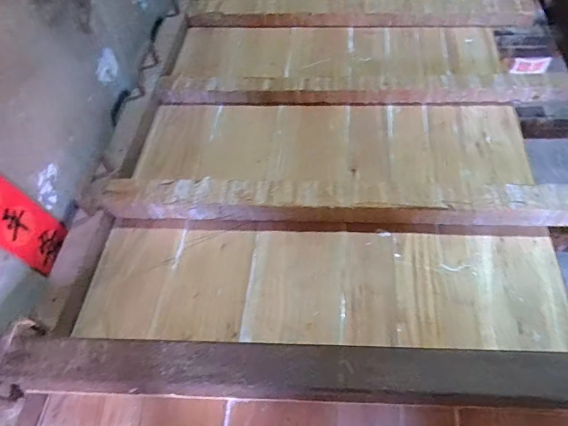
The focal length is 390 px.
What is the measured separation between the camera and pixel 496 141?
800 millimetres

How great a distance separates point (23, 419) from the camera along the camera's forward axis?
2.041 ft

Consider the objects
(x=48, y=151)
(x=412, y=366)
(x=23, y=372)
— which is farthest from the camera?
(x=48, y=151)

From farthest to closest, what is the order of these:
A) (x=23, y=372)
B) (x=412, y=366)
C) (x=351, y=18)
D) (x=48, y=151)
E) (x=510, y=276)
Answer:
1. (x=351, y=18)
2. (x=48, y=151)
3. (x=510, y=276)
4. (x=23, y=372)
5. (x=412, y=366)

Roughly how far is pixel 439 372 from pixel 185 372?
336 mm

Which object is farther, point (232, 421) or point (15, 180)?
point (15, 180)

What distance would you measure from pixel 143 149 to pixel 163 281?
1.066ft

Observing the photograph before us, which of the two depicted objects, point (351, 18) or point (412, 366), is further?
point (351, 18)

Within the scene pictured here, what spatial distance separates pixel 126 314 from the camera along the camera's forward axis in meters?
0.696

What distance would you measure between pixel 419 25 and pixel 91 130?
842mm

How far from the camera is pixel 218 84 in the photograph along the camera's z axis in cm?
94.2

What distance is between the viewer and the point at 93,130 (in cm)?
90.6

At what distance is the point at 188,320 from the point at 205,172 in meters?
0.305

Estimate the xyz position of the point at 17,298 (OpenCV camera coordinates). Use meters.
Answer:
(-0.450, 0.147, 0.721)

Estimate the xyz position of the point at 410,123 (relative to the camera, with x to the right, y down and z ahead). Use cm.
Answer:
(28.3, -19.8, 85.3)

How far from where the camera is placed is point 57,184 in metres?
0.802

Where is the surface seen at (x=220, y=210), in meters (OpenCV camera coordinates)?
(-0.115, -0.004, 0.743)

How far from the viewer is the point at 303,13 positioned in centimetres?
102.8

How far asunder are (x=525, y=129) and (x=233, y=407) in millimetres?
889

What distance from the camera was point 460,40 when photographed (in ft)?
3.161

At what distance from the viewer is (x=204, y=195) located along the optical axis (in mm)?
738

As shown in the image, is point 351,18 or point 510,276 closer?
point 510,276

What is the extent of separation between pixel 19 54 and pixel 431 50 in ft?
2.843
